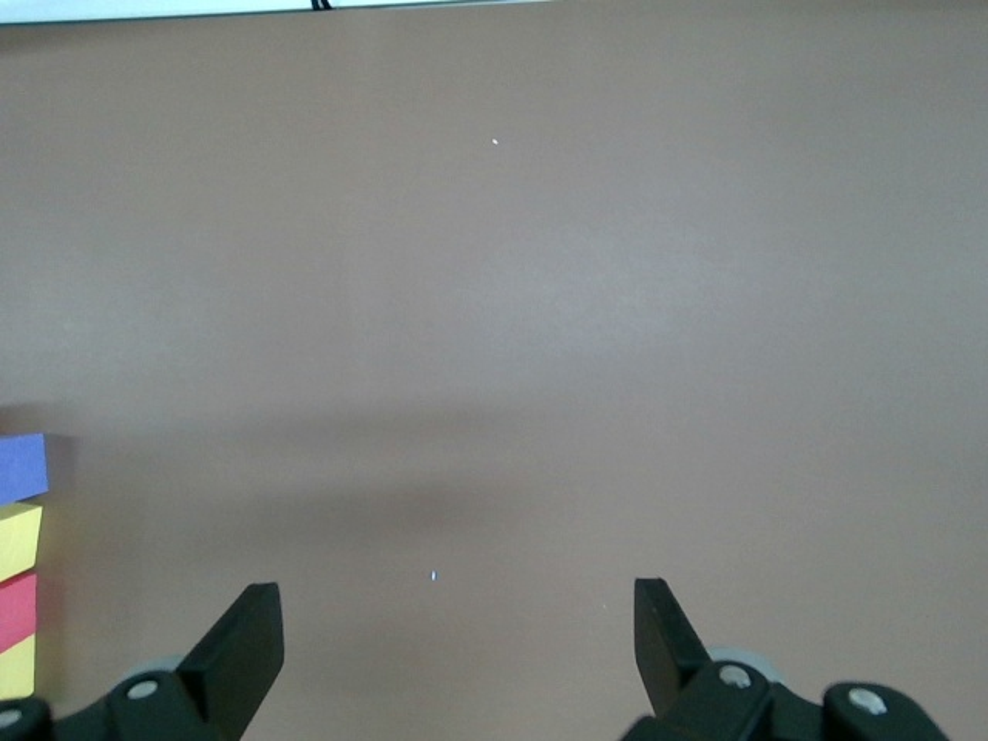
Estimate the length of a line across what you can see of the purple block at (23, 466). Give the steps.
Physical size ≈ 5.9 cm
Opposite edges: (23, 436), (23, 497)
Size in pixels = 497 - 436 = 61 px
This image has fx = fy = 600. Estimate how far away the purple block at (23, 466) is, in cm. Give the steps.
Distance from the camera = focal length × physical size / size in pixels = 600 × 5.9 / 61 = 58.0 cm
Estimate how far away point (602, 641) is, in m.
0.59
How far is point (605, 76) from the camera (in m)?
0.57
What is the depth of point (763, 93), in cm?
56.7
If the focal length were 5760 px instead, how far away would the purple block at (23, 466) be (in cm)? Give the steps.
Distance from the camera = focal length × physical size / size in pixels = 5760 × 5.9 / 61 = 557.1 cm
